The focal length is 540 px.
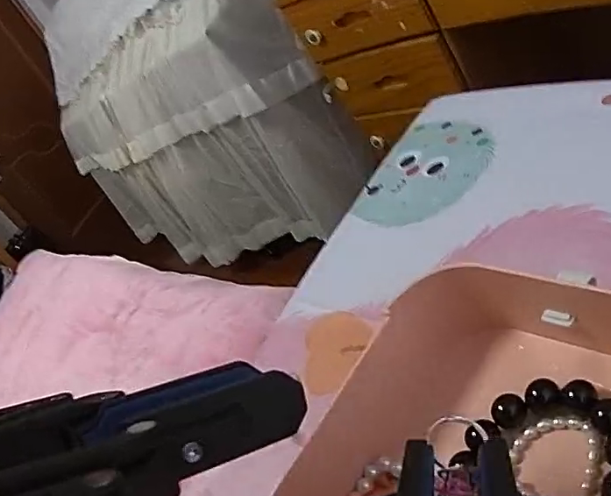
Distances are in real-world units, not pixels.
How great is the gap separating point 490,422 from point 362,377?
0.187 feet

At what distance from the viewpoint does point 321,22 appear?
3.374 ft

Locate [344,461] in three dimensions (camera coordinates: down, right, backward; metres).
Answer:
(0.091, 0.014, -0.218)

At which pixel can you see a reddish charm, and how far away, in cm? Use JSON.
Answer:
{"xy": [451, 484], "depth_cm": 18.9}

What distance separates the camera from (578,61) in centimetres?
79.1

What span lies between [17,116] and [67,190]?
0.587m

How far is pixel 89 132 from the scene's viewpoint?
193.8 cm

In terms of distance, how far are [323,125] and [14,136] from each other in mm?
2536

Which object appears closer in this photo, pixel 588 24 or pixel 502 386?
pixel 502 386

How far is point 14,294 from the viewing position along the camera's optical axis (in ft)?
5.479

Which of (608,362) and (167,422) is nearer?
(167,422)

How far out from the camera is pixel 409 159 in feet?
1.332

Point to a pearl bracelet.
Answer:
(539, 439)

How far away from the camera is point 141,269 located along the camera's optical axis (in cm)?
99.7

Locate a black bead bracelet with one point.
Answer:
(564,391)

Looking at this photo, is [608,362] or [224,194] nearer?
[608,362]

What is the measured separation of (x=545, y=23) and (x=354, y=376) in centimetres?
78.6

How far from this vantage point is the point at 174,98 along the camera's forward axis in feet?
4.545

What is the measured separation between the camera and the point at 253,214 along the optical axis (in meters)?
1.645

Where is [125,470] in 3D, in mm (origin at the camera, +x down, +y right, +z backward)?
(42, -39, -98)
